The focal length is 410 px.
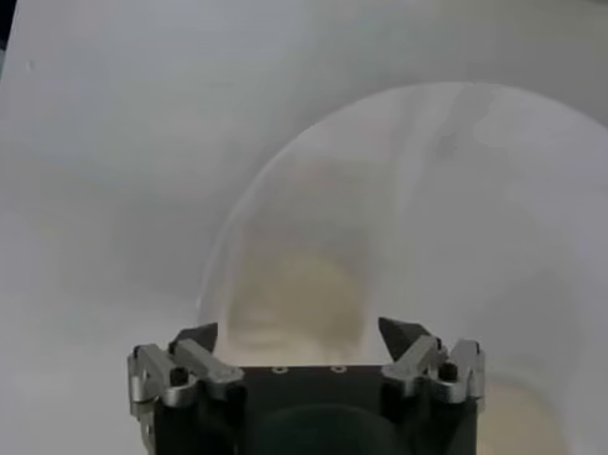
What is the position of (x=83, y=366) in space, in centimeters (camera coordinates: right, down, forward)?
(-14.1, 8.9, 25.0)

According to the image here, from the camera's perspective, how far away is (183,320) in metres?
0.255

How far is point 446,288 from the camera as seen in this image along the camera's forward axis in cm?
26.4

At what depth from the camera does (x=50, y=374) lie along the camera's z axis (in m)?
0.248

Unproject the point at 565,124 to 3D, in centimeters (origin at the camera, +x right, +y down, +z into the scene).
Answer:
(15.5, -6.1, 25.1)

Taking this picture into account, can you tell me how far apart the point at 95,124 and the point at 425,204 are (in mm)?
215

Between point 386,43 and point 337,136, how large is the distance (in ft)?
0.249

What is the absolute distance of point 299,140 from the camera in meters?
0.241

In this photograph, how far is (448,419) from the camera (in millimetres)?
141

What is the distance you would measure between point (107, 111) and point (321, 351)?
8.03 inches

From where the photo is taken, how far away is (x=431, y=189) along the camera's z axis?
0.260m

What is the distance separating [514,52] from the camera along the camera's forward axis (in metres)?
0.274

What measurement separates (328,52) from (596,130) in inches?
6.57

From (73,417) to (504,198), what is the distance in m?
0.307

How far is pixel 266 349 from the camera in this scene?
0.815 ft

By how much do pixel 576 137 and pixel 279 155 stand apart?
178 mm

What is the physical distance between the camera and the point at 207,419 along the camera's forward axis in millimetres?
135

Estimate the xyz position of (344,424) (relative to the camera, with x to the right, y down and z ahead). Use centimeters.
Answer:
(1.3, 6.2, 12.6)
